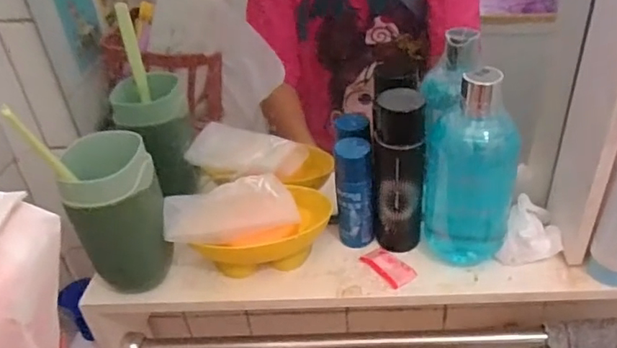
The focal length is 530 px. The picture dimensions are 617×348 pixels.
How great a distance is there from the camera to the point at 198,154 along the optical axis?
0.500 metres

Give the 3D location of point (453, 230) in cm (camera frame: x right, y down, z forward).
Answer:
(11.8, 4.6, 41.7)

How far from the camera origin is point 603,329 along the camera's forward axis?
445mm

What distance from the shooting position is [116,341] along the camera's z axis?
0.478m

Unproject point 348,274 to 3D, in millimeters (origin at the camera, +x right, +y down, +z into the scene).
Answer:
(34, 84, 441)

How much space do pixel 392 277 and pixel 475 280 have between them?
68 mm

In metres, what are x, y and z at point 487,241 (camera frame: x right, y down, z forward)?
(0.148, 0.056, 0.425)

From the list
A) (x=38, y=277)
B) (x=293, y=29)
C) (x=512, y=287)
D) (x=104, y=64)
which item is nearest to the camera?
(x=38, y=277)

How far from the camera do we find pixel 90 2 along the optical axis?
61.6cm

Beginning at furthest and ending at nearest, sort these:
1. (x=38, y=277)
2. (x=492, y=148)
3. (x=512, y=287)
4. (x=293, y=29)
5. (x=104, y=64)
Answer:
1. (x=293, y=29)
2. (x=104, y=64)
3. (x=512, y=287)
4. (x=492, y=148)
5. (x=38, y=277)

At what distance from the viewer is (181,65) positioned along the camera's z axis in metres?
0.601

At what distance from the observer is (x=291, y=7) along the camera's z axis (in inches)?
36.74

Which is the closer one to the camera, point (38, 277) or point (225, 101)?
point (38, 277)

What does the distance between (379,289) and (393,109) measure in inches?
5.75

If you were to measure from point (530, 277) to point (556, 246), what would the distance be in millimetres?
33

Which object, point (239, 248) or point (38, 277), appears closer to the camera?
point (38, 277)

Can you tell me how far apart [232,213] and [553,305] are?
0.370 m

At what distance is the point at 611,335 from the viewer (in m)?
0.443

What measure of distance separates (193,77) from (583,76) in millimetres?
414

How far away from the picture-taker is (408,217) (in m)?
0.439

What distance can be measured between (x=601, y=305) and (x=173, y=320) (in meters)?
0.475

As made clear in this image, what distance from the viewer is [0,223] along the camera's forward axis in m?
0.244

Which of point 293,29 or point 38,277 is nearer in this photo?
point 38,277
